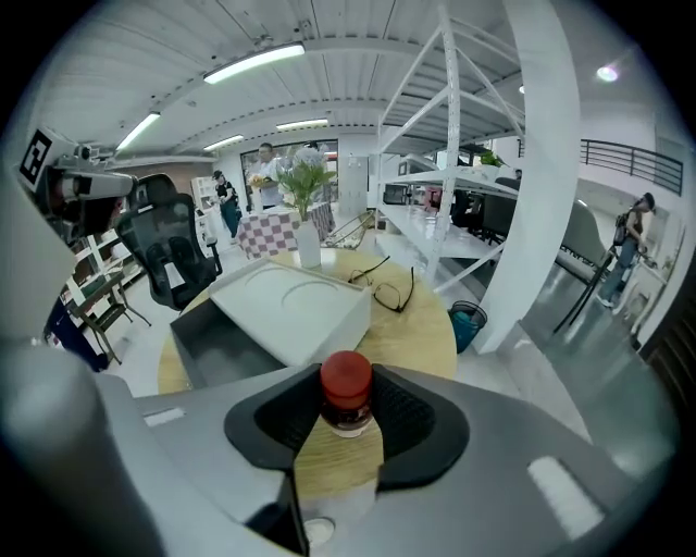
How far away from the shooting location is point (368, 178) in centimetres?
467.6

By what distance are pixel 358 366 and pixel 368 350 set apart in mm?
161

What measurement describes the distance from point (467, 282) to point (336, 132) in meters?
5.381

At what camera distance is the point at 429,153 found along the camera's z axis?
1716mm

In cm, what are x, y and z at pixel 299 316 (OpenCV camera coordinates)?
(-6.0, 3.9, 19.5)

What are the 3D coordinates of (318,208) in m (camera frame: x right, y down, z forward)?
(-0.268, -0.672, 1.365)

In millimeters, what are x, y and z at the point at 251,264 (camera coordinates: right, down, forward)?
(-191, -39, 297)

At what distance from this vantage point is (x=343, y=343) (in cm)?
19.1

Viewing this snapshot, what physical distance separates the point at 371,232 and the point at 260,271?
10.990 feet

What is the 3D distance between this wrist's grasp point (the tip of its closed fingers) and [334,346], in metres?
0.071

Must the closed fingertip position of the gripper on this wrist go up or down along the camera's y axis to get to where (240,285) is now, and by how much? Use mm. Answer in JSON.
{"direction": "up", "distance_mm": 51}

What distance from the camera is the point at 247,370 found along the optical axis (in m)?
0.183

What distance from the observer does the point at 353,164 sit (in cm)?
441.5

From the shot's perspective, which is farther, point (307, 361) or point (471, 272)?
point (471, 272)

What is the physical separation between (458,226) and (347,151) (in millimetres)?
4400

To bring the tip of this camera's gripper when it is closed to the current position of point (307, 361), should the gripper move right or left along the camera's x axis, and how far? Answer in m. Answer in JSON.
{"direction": "left", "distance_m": 0.031}

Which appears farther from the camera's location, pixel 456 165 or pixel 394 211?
pixel 394 211

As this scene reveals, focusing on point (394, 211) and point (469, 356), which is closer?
point (469, 356)

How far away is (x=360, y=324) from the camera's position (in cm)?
22.3

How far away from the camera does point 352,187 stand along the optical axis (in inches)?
189.21

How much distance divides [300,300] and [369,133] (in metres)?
5.916

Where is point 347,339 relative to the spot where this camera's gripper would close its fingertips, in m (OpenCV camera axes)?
(0.006, 0.016, 0.092)

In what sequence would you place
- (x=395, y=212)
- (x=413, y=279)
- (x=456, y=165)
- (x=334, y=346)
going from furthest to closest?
1. (x=395, y=212)
2. (x=456, y=165)
3. (x=413, y=279)
4. (x=334, y=346)

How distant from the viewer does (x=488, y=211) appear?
1.012 metres

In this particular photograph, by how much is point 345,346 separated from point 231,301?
0.186 metres

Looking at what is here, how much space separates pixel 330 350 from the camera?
0.554 feet

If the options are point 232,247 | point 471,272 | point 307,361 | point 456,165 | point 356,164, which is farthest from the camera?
point 356,164
